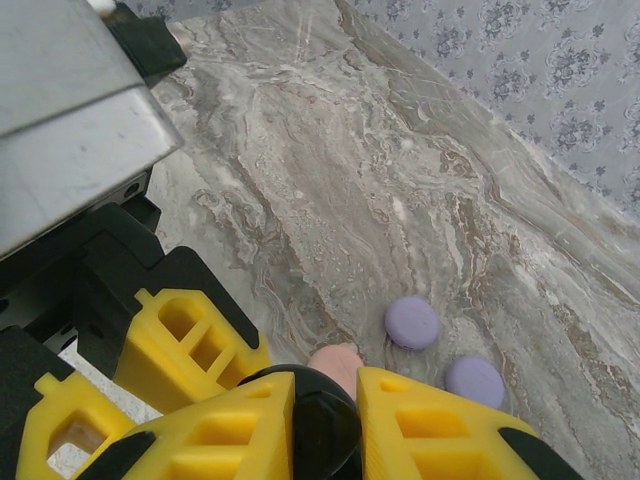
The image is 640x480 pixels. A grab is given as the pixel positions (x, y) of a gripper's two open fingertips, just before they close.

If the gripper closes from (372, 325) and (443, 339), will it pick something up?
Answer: Yes

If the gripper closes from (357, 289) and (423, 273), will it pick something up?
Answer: No

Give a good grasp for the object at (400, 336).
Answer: [[381, 299], [437, 354]]

